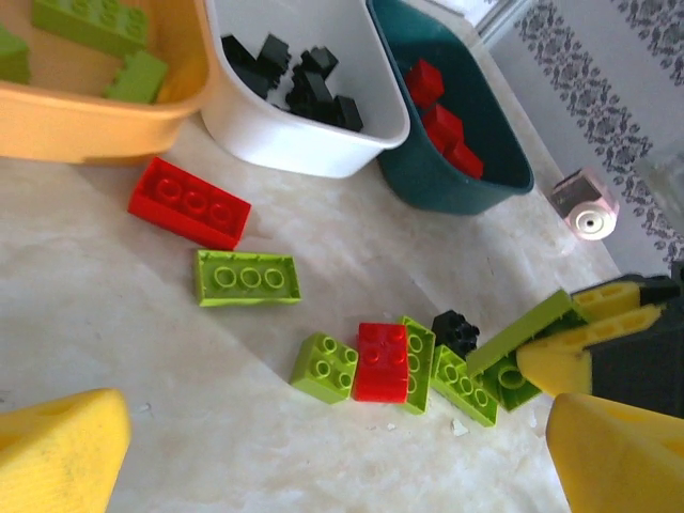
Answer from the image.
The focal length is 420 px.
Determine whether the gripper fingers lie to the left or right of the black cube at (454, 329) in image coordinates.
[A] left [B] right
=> A
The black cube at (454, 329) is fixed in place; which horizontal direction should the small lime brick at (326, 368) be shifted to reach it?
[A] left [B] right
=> B
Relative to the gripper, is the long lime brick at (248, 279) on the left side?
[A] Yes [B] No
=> A
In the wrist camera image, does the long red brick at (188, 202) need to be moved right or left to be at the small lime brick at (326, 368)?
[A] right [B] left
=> A
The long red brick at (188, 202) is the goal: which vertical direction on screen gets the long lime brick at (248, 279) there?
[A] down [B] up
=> B
